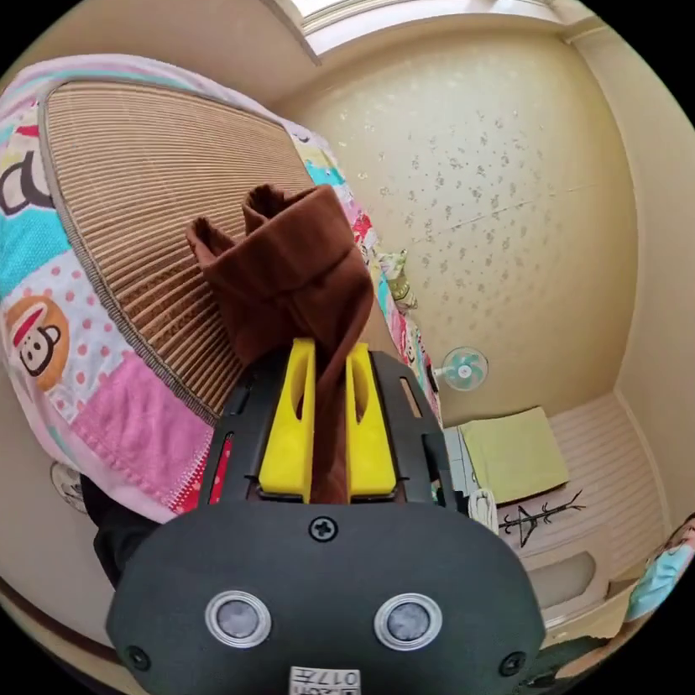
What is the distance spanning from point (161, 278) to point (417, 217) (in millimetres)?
1794

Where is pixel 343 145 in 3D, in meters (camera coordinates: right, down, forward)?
(-0.007, -1.442, 1.333)

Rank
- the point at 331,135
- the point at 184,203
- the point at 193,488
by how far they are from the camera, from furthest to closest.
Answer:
the point at 331,135
the point at 184,203
the point at 193,488

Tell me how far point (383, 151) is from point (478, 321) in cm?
163.2

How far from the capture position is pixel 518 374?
89.62 inches

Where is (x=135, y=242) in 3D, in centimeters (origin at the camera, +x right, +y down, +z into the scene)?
(-23.4, -11.7, 18.2)

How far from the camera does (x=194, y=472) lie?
0.19 meters

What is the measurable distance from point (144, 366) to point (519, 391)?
3.22 meters

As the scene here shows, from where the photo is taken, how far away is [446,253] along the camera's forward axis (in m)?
1.71

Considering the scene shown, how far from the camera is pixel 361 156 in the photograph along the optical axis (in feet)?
4.49

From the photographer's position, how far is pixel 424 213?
1556 mm

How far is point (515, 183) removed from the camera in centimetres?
126.7

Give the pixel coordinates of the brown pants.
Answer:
[289, 269]

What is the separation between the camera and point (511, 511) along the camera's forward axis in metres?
1.95

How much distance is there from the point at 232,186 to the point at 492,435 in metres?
3.28

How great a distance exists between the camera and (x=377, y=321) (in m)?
1.01

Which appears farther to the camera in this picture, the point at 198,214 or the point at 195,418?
the point at 198,214

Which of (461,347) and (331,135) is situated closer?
(331,135)

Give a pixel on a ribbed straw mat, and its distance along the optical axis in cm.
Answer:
[146, 211], 19.5 cm

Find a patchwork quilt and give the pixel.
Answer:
[54,311]
